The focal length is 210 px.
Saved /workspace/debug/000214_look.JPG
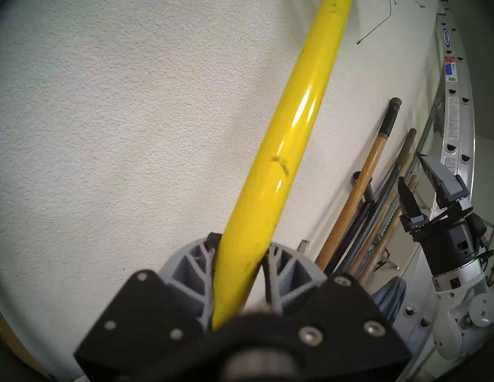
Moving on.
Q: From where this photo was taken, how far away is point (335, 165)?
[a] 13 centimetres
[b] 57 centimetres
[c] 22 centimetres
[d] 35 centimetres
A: b
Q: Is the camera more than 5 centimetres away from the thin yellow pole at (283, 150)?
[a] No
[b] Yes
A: b
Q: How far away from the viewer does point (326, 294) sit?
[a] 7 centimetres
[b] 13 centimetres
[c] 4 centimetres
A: a
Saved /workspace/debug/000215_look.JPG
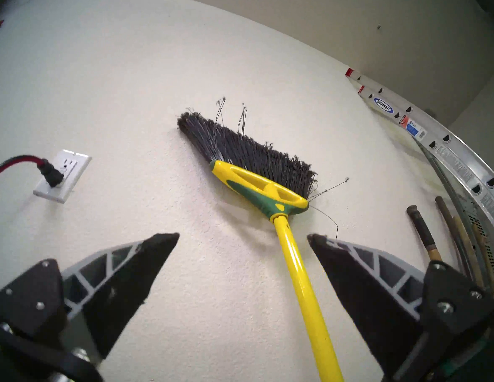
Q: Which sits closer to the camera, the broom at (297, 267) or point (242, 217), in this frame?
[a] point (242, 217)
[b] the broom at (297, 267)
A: b
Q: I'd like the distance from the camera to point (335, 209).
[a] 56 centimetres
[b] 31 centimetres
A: a
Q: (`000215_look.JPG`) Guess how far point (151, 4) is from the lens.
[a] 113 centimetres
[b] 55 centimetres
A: a
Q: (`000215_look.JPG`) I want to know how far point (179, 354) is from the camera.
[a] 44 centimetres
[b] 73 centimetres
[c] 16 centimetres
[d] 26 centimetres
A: d
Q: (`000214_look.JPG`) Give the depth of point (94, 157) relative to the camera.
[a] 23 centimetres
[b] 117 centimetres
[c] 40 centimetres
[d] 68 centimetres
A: a
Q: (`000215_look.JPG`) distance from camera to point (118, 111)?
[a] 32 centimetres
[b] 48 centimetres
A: b
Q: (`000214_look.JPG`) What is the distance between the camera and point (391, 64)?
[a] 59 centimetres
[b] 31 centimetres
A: a
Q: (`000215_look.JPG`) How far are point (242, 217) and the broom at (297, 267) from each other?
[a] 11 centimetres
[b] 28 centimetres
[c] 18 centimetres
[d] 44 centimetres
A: c
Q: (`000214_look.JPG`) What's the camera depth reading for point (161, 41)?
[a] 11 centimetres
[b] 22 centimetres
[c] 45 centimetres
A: b
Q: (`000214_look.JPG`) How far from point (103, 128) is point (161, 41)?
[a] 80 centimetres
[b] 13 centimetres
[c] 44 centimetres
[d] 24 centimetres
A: b
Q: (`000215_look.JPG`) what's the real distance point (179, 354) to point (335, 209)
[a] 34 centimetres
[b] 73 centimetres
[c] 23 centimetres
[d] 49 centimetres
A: d
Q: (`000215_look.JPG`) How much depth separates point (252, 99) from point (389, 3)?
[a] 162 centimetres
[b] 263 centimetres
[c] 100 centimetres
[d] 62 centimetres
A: d
